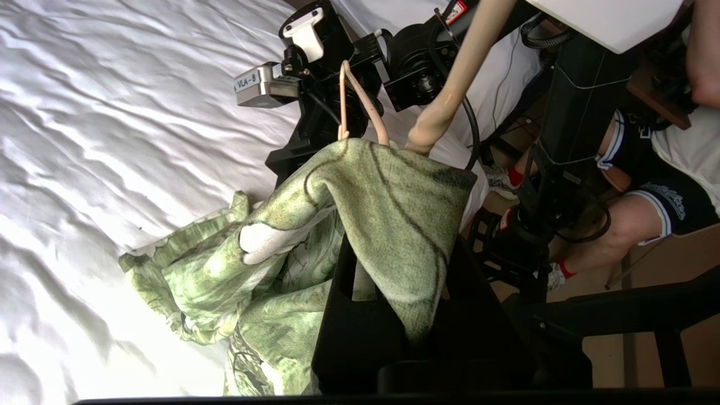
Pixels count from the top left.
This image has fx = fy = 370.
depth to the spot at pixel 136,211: 438 mm
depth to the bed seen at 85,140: 458 mm
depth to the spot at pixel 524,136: 1778 mm
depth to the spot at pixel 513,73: 1216 mm
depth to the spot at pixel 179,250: 414 mm
